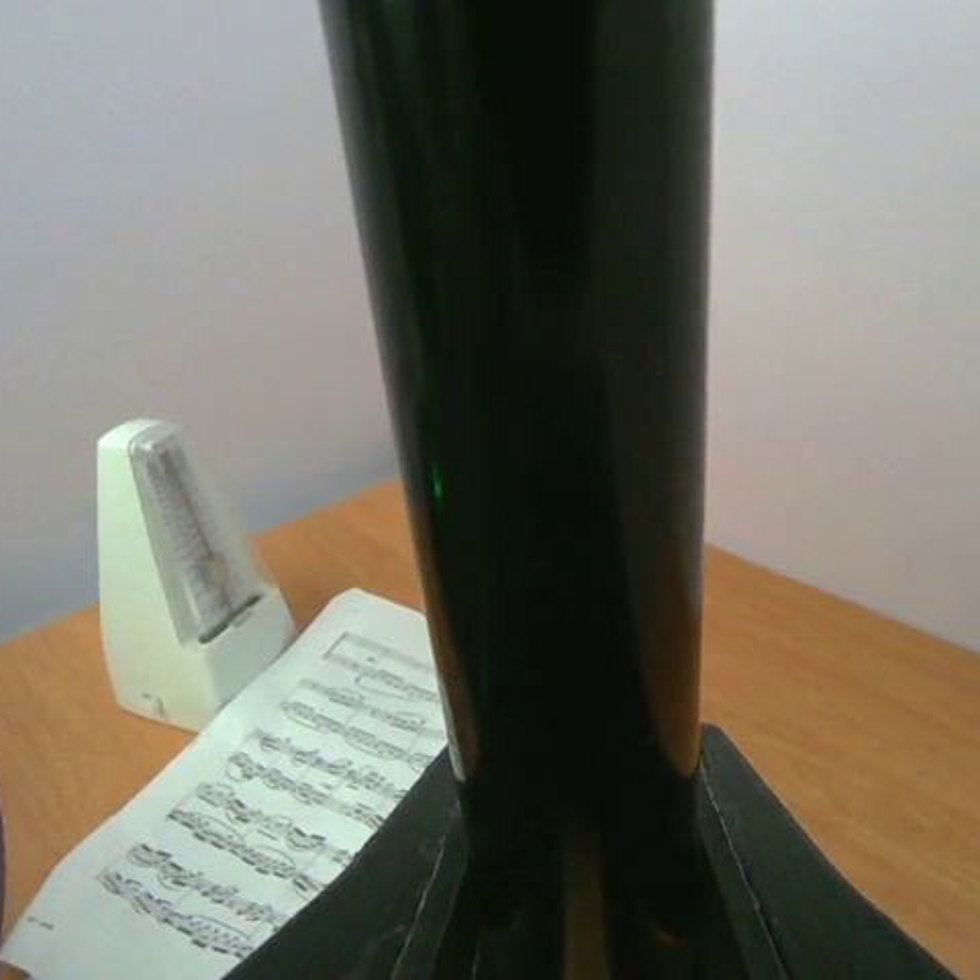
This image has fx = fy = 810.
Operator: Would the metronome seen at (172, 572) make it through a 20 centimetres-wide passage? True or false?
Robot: True
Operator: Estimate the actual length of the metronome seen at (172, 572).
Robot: It's about 16.6 centimetres long.
